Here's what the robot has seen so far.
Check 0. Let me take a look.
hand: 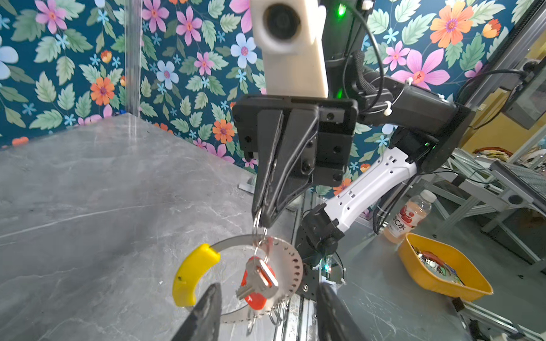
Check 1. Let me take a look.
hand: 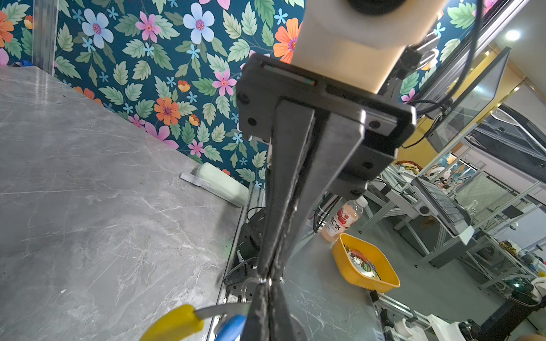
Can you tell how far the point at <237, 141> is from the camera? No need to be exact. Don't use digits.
twenty-nine inches
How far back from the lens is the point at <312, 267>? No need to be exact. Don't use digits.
twenty-five inches
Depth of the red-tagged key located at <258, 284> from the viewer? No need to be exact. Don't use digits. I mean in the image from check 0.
five inches
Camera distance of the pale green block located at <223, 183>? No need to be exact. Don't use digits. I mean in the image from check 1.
twenty-five inches
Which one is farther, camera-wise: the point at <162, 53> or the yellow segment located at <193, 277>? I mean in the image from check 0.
the point at <162, 53>
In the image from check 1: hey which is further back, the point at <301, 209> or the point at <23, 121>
the point at <23, 121>
